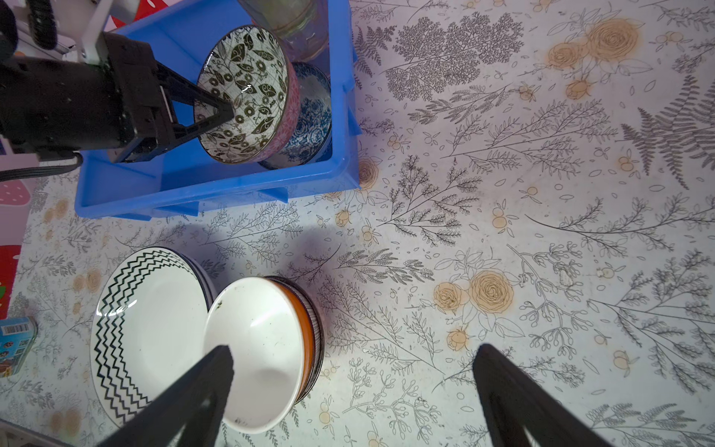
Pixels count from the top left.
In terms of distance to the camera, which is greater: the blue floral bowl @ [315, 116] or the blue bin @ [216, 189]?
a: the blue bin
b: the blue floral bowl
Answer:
b
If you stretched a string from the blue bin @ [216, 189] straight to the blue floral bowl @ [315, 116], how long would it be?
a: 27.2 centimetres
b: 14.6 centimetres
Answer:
b
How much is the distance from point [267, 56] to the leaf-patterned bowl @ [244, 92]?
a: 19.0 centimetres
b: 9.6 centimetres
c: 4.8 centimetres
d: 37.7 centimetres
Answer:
c
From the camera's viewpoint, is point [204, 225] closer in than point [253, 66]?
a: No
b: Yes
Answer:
a
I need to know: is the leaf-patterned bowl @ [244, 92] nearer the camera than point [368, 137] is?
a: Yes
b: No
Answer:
a
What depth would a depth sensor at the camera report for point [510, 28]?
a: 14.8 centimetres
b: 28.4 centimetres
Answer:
b
